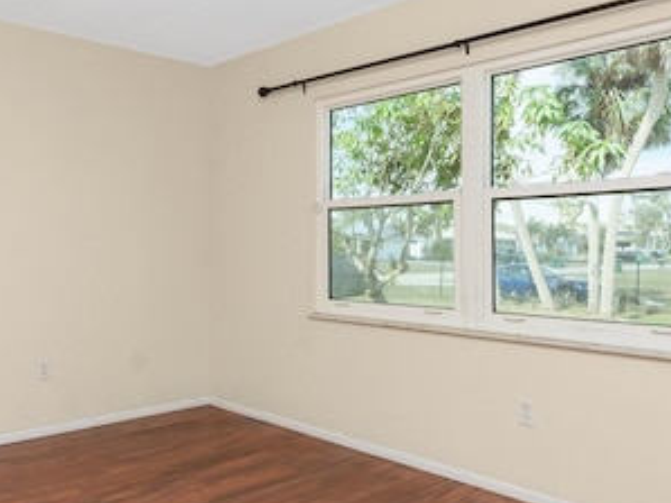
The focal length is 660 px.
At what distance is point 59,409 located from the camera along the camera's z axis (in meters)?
4.00

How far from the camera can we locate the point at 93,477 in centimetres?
327

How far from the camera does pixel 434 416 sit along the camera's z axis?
3.72m

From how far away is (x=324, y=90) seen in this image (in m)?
4.27

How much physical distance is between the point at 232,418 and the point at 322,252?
1.35 metres

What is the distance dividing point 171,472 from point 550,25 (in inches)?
115

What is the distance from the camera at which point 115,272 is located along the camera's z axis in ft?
14.3

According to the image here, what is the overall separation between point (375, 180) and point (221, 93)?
1.54 metres

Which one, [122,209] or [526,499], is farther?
[122,209]

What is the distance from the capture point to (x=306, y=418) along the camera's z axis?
4.34 m

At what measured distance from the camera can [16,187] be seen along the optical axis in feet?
12.4

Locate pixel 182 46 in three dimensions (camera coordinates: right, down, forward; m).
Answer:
(-1.07, -1.44, 4.45)

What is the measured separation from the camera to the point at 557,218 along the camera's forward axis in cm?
344

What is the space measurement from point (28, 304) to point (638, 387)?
3265mm

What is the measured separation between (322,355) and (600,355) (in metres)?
1.65

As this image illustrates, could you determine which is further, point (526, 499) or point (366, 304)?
point (366, 304)

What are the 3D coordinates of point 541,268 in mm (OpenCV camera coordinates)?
(978, 81, 3507)

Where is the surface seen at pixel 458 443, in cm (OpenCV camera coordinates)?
(60, 99, 362)

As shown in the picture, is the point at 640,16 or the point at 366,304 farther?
the point at 366,304

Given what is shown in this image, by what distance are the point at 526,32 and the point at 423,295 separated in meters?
1.47

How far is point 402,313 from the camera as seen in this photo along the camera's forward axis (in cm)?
398
